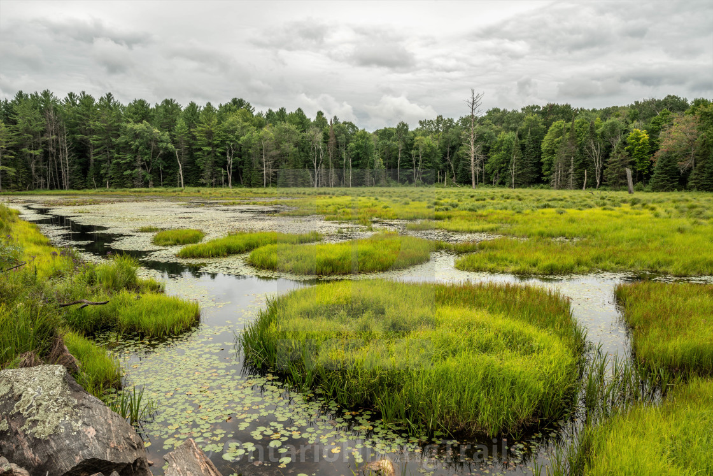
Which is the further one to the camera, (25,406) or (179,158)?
(179,158)

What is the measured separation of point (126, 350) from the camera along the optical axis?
609 cm

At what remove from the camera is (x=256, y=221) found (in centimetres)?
2362

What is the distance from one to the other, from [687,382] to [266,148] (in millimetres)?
74337

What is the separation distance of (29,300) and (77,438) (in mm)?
3338

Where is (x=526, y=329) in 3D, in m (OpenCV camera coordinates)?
(2.65, 1.42, 5.98)

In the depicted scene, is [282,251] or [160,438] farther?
[282,251]

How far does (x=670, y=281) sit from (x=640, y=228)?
26.0ft

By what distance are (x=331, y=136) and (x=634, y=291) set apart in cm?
6144

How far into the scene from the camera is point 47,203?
41.0 m

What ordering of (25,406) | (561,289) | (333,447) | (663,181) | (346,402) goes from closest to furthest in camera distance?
1. (25,406)
2. (333,447)
3. (346,402)
4. (561,289)
5. (663,181)

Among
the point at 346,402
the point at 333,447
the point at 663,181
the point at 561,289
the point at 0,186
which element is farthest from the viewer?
the point at 0,186

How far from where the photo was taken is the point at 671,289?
8.20m

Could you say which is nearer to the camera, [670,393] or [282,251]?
[670,393]

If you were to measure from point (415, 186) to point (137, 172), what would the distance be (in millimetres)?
73663

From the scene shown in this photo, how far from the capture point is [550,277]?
35.5ft

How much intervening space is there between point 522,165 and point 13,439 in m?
82.4

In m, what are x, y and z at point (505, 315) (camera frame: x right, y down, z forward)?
(2.66, 1.37, 6.83)

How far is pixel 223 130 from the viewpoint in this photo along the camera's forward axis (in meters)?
79.1

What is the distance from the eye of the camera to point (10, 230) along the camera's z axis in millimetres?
14797

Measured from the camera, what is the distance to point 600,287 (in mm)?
9586

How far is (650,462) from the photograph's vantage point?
2969 millimetres

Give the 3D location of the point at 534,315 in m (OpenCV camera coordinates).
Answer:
(3.16, 1.38, 6.82)
